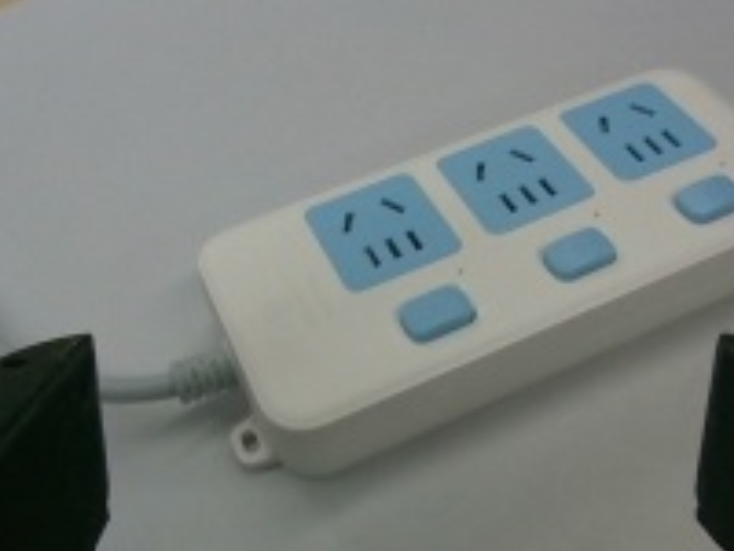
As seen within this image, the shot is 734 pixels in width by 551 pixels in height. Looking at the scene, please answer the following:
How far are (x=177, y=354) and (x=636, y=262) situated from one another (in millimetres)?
133

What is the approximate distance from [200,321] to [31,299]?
0.191ft

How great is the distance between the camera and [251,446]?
0.216 meters

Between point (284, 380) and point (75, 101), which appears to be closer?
point (284, 380)

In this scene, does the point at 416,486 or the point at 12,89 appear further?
the point at 12,89

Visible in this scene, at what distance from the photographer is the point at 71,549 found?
85 millimetres

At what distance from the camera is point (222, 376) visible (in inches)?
8.24

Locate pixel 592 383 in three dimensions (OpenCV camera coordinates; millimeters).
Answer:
(63, 31, 223)

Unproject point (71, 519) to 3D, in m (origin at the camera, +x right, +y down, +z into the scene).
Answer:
(-0.033, 0.027, 0.086)

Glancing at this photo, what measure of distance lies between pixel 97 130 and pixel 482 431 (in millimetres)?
190

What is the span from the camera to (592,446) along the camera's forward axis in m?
0.211

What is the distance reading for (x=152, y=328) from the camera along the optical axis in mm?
244

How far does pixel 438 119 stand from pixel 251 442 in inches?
5.73

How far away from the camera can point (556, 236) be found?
22.1 cm

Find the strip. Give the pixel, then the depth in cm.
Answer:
[519,251], 21.7 cm

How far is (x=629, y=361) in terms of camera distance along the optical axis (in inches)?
8.96

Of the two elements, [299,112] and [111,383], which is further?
[299,112]

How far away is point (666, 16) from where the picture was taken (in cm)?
33.4
